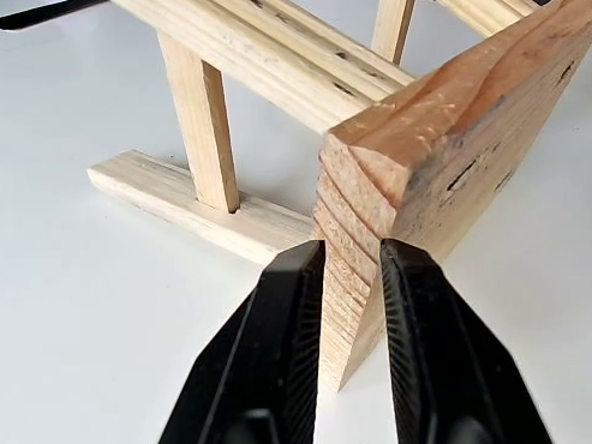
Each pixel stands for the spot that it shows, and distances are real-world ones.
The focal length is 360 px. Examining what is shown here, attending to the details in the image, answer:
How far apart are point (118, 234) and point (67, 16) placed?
49.3cm

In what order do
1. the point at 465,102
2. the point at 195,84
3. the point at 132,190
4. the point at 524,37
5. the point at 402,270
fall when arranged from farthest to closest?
the point at 132,190
the point at 195,84
the point at 524,37
the point at 465,102
the point at 402,270

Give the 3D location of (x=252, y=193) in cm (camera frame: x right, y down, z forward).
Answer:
(-3.2, -2.1, 28.2)

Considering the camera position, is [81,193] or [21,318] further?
[81,193]

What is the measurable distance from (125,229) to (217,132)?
0.11 meters

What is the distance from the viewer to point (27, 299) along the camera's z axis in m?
0.22

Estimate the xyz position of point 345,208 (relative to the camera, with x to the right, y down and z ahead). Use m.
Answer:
(0.014, -0.004, 0.102)

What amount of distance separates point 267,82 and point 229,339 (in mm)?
96

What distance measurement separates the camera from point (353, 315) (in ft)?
0.41

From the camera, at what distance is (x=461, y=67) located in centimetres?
12.0

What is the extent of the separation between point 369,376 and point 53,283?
0.18 meters

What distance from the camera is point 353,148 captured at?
0.295ft

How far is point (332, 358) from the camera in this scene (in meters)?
0.15

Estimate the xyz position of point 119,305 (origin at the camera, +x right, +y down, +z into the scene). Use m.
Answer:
(-0.096, 0.046, 0.215)

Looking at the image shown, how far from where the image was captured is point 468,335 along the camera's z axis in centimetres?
5.9

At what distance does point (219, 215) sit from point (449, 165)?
16.6 cm

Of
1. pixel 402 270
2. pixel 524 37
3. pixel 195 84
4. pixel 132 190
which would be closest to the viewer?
pixel 402 270

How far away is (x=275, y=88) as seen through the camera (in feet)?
0.43

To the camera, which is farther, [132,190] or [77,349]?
[132,190]

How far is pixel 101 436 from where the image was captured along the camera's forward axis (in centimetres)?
16.7

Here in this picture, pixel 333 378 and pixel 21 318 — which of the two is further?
pixel 21 318

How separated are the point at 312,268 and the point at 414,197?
3.5 cm

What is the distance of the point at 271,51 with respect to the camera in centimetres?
12.3
